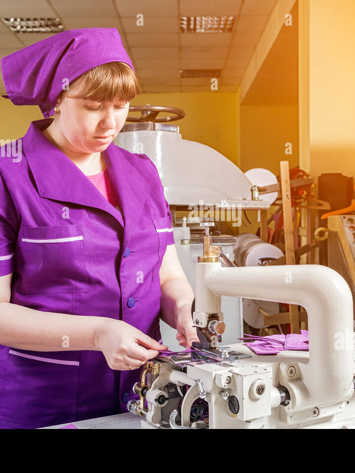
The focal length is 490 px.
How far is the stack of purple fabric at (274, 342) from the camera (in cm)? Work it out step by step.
Edges: (239, 339), (308, 333)
Physical span ≈ 13.5 cm
Span in the image = √((308 − 239)² + (339 − 333)²) = 69 px
Distance from the camera = focal length × physical span / span in the image = 490 × 13.5 / 69 = 95.9 cm
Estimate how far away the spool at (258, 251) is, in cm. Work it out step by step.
Edges: (233, 252), (282, 252)
Physical span ≈ 34.5 cm
Span in the image = 282 − 233 = 49 px
Distance from the camera = focal length × physical span / span in the image = 490 × 34.5 / 49 = 345.0 cm
